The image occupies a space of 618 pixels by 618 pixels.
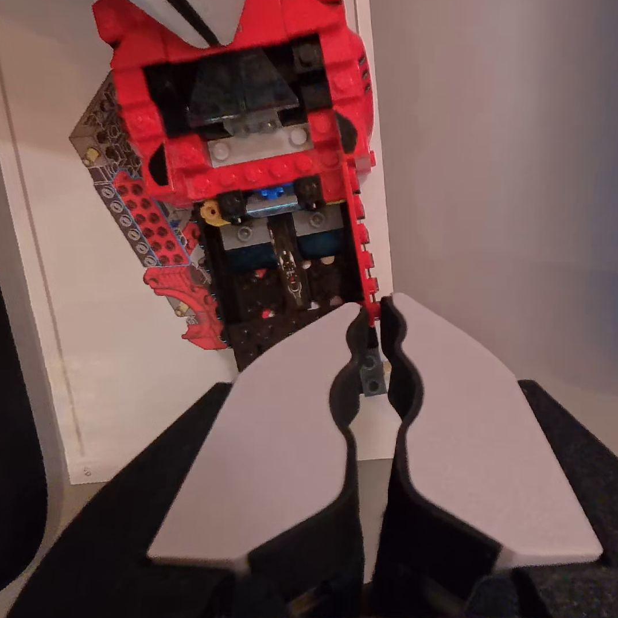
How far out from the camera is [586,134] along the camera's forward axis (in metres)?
0.151

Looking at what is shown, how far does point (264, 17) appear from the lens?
0.131 m

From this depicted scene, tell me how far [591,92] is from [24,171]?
19.4cm

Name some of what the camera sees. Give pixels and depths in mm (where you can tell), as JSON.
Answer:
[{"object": "booklet", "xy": [27, 207], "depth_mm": 179}, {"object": "dark grey brick", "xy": [371, 377]}]

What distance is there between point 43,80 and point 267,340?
111 mm

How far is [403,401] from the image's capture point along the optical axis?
0.334ft

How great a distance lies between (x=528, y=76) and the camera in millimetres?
152

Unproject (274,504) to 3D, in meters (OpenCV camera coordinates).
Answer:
(-0.005, 0.030, 0.070)

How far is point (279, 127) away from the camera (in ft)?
0.484

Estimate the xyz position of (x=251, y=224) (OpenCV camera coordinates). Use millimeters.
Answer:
(-17, -27, 160)

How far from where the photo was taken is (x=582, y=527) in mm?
59

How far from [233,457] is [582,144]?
0.502ft

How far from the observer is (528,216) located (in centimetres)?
15.6

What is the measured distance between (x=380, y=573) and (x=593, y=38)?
0.210m

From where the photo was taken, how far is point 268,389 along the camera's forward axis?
9.5 cm
